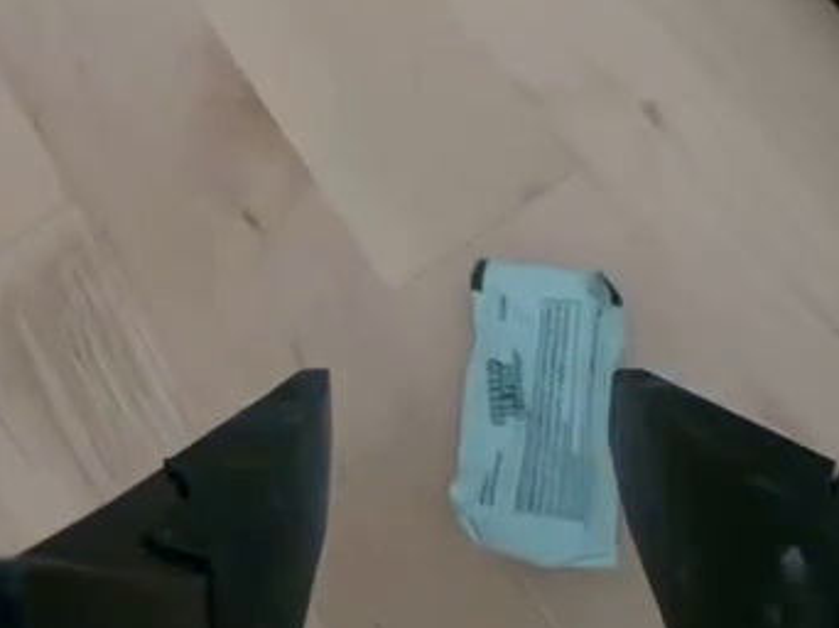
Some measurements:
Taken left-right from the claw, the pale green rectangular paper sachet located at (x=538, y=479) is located 18 millimeters right.
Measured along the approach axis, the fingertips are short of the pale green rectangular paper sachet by 34 millimeters.
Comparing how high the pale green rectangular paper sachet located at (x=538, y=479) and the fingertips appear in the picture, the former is lower.
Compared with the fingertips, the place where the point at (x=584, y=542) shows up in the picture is lower.
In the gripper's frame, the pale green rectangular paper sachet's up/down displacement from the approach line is 37 millimeters down.
